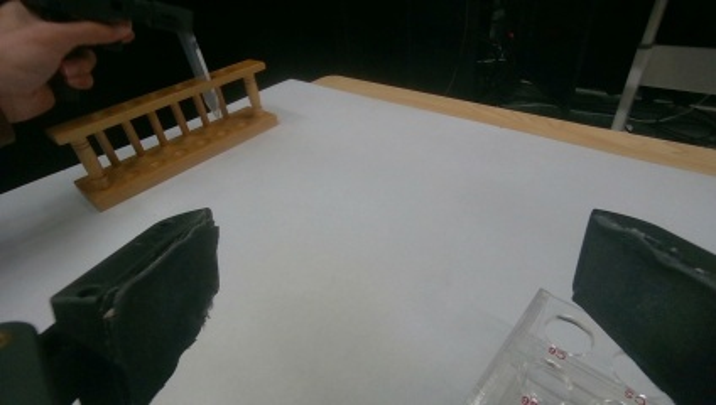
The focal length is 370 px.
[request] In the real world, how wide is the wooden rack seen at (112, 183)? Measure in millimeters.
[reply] Around 88 mm, I'd say.
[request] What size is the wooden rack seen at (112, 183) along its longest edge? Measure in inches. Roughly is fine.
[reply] Estimated 8 in.
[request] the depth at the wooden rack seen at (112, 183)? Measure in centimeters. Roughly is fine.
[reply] Close to 39 cm.
